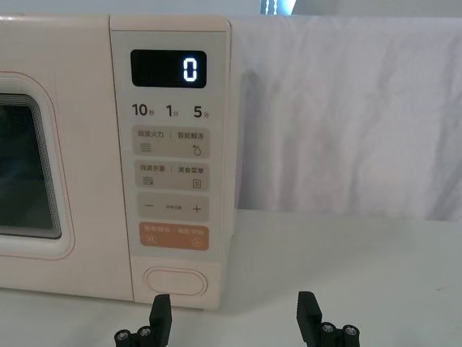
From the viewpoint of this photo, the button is 28.6 cm away.
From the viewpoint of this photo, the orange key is 26.8 cm away.
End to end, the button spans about 5.8 cm.
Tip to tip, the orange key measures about 5.9 cm.
